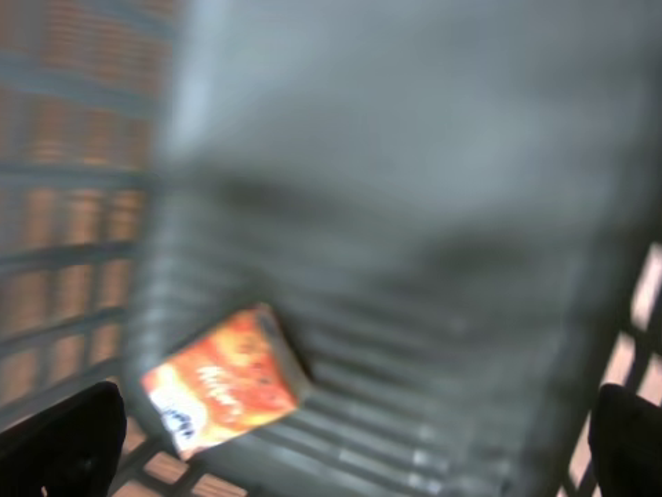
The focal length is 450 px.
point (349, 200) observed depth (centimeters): 21.0
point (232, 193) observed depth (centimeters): 22.4
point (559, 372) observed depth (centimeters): 19.6
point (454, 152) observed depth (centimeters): 19.4
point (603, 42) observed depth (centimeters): 17.2
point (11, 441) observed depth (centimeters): 6.9
